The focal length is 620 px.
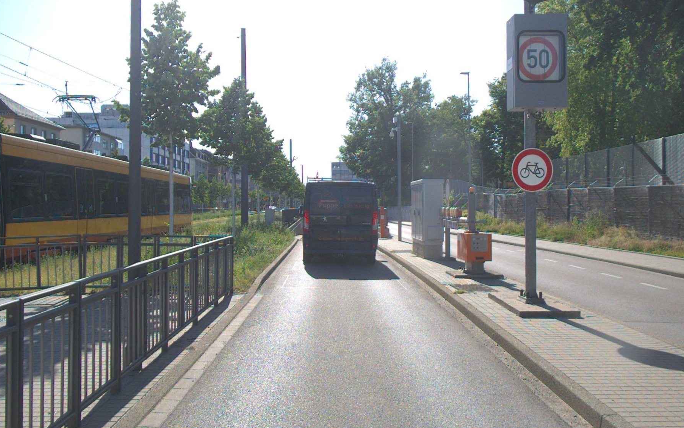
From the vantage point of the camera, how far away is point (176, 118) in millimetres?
13124

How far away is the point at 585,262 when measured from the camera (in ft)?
56.5

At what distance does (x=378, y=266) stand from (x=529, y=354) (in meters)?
9.53

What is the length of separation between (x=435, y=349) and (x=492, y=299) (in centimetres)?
279

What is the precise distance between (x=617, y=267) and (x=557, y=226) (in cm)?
1301

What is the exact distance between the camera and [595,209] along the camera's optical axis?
25.3 m

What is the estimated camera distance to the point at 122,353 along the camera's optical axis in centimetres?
498

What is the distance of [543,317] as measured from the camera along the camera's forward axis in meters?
7.94

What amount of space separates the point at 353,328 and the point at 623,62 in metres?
27.5

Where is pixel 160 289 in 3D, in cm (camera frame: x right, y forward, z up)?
(-176, 601, -70)

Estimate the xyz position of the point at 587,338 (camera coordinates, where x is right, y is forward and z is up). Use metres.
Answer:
(2.61, 6.54, -1.26)

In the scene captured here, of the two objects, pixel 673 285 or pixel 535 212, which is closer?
pixel 673 285

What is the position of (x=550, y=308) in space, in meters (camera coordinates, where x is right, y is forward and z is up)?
(2.74, 8.09, -1.18)

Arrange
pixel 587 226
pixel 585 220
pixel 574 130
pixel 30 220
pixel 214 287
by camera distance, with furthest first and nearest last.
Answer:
pixel 574 130
pixel 585 220
pixel 587 226
pixel 30 220
pixel 214 287

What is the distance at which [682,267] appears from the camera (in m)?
14.9

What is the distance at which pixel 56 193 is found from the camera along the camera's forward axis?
18.5 m

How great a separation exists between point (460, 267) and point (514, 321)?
18.7 ft

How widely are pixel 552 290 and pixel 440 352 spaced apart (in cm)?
454

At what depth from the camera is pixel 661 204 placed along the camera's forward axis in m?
21.5

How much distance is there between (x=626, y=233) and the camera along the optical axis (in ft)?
73.6

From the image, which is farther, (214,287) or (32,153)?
(32,153)

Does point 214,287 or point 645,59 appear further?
point 645,59

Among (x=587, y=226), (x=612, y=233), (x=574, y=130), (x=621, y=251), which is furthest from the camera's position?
(x=574, y=130)
